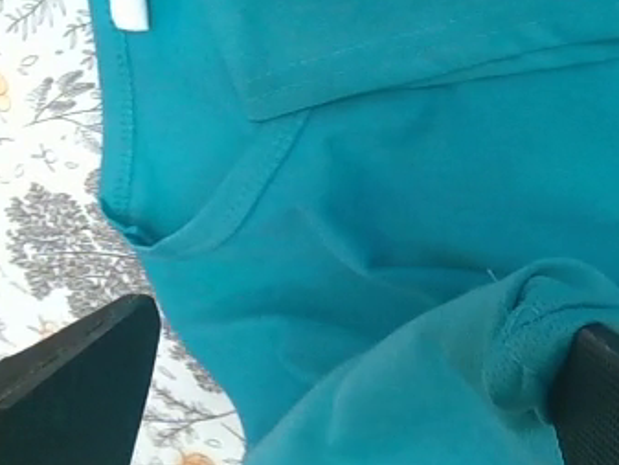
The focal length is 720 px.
What's the depth to the surface at column 109, row 269?
Looks like 318 millimetres.

Which is farther from the spot the photo was taken from, the surface at column 403, row 28 or the surface at column 241, row 252?
I think the surface at column 241, row 252.

Please tell me the depth of the surface at column 496, row 214 as seen from the camera.
About 236 millimetres from the camera.

